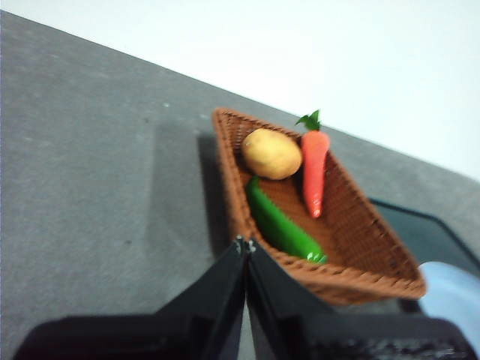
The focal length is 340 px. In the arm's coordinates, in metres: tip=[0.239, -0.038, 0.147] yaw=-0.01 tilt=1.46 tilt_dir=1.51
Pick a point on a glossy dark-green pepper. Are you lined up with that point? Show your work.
Glossy dark-green pepper: pixel (280, 232)
Going straight down, the gripper lands: below the image
Error right in the image ~ 0.078 m
Error up in the image ~ 0.178 m
Image right, in the arm's axes = (cos(yaw), sin(yaw)) = (cos(-0.01), sin(-0.01)) = (1.000, -0.010)
Image up, in the arm's axes = (-sin(yaw), cos(yaw)) = (0.010, 1.000)
Move = error right * image right + error up * image up = 0.078 * (1.000, -0.010) + 0.178 * (0.010, 1.000) = (0.080, 0.177) m
New position = tip + move = (0.239, -0.038) + (0.080, 0.177) = (0.319, 0.139) m
Length of the move = sqrt(0.080**2 + 0.177**2) = 0.194 m
Lined up (within 0.02 m)? 0.194 >= 0.02, so no
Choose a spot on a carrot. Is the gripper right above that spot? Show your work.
Carrot: pixel (316, 142)
Going straight down, the gripper lands: below the image
Error right in the image ~ 0.129 m
Error up in the image ~ 0.359 m
Image right, in the arm's axes = (cos(yaw), sin(yaw)) = (cos(-0.01), sin(-0.01)) = (1.000, -0.010)
Image up, in the arm's axes = (-sin(yaw), cos(yaw)) = (0.010, 1.000)
Move = error right * image right + error up * image up = 0.129 * (1.000, -0.010) + 0.359 * (0.010, 1.000) = (0.133, 0.358) m
New position = tip + move = (0.239, -0.038) + (0.133, 0.358) = (0.372, 0.320) m
Length of the move = sqrt(0.133**2 + 0.358**2) = 0.382 m
Lined up (within 0.02 m)? 0.382 >= 0.02, so no
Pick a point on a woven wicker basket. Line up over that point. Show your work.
Woven wicker basket: pixel (370, 266)
Going straight down, the gripper lands: below the image
Error right in the image ~ 0.185 m
Error up in the image ~ 0.181 m
Image right, in the arm's axes = (cos(yaw), sin(yaw)) = (cos(-0.01), sin(-0.01)) = (1.000, -0.010)
Image up, in the arm's axes = (-sin(yaw), cos(yaw)) = (0.010, 1.000)
Move = error right * image right + error up * image up = 0.185 * (1.000, -0.010) + 0.181 * (0.010, 1.000) = (0.187, 0.179) m
New position = tip + move = (0.239, -0.038) + (0.187, 0.179) = (0.426, 0.141) m
Length of the move = sqrt(0.187**2 + 0.179**2) = 0.259 m
Lined up to begin with (within 0.02 m)? 0.259 >= 0.02, so no
